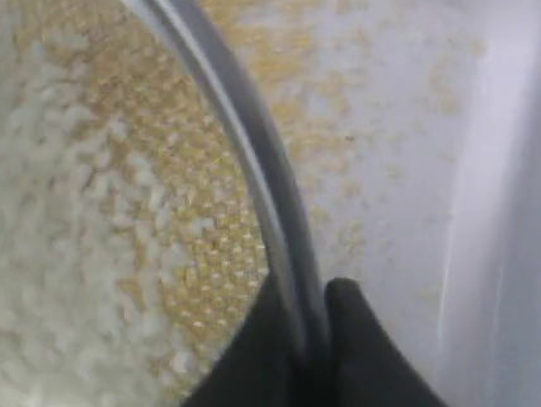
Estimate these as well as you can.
Find out if the point at x=38, y=179 is farther than 3.7 inches from the camera Yes
Find the depth of the tray located at x=504, y=155. (in inches) 7.8 inches
Let me know the depth of the point at x=75, y=13. (in inches) 4.7 inches
The point at x=17, y=307 vs the point at x=332, y=342: is the first one nearer the camera? No
What's the straight distance from the tray located at x=504, y=155 over to the point at x=405, y=195 (inches)? 1.3 inches
If I'm looking through this camera, how far away is the point at x=405, y=195 (inches)? 8.1 inches
Distance of the point at x=332, y=342 relative to the point at x=75, y=13 (inches)? 3.0 inches
